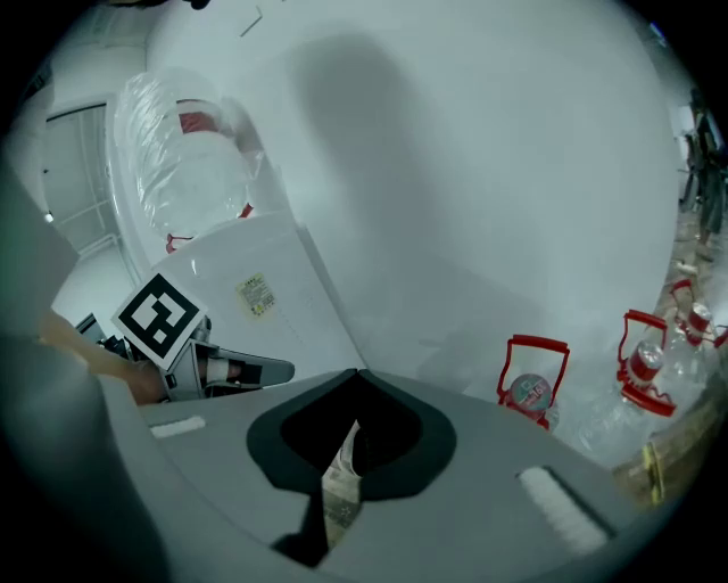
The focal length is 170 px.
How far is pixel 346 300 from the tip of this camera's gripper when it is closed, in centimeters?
34.5

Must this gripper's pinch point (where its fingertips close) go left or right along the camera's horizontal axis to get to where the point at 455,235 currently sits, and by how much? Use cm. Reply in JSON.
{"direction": "right", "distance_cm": 17.2}

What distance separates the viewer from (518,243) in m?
0.242

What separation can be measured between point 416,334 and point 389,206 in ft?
1.033

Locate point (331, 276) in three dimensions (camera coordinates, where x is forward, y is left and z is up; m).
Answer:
(0.423, 0.081, 0.034)

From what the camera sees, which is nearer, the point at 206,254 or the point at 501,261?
the point at 206,254

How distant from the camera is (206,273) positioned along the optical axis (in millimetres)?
199

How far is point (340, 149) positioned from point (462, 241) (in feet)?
0.922

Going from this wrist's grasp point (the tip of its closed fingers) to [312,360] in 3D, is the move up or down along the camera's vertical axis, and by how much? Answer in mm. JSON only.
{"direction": "down", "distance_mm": 107}

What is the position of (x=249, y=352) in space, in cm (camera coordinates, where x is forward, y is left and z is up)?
(24.7, 19.1, -10.5)

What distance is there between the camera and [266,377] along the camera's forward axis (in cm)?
14.7

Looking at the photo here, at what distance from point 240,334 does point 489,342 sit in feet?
1.751

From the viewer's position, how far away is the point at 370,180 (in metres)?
0.281

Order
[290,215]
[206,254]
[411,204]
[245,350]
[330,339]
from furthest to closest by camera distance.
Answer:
[330,339] > [290,215] > [411,204] > [245,350] > [206,254]

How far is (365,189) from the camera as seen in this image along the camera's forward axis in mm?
292

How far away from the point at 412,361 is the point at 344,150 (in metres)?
0.560

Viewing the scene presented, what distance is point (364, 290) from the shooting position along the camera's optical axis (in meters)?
0.413

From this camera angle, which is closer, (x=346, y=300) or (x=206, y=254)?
(x=206, y=254)

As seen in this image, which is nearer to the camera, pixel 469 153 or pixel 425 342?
pixel 469 153

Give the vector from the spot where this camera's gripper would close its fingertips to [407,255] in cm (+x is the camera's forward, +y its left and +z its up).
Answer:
(22.6, -9.4, 12.1)

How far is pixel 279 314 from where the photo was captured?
0.997 ft

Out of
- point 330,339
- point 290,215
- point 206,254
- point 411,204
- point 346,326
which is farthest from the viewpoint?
point 346,326

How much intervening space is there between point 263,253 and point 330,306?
0.205m

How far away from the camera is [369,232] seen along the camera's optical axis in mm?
335

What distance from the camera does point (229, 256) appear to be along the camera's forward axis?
23.0 centimetres

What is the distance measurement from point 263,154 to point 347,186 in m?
0.235

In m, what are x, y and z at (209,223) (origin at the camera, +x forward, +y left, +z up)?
(0.253, 0.297, 0.127)
